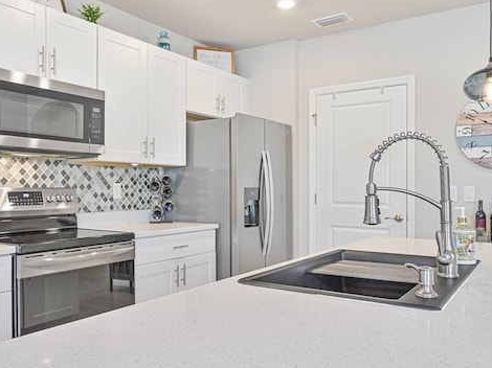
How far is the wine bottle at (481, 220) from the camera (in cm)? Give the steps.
Edges: (480, 199), (481, 240)
Real size ≈ 29.7 cm
Size in the image = sqrt((481 - 480)^2 + (240 - 199)^2) = 41 px
Focal length ≈ 460 px
Depth = focal length * real size / size in the image = 460 * 29.7 / 41 = 333.2 cm
